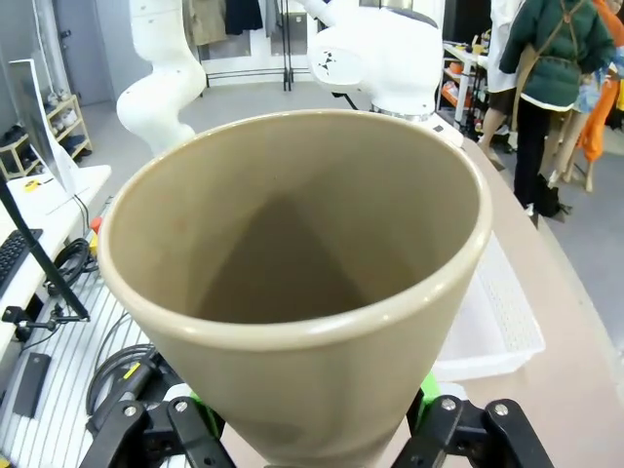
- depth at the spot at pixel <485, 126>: 2145 mm
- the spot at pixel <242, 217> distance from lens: 119 mm
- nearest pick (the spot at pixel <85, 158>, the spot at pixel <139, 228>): The spot at pixel <139, 228>
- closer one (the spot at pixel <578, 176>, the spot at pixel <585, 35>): The spot at pixel <585, 35>
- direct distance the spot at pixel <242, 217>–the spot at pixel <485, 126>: 2478 mm
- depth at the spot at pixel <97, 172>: 976 mm
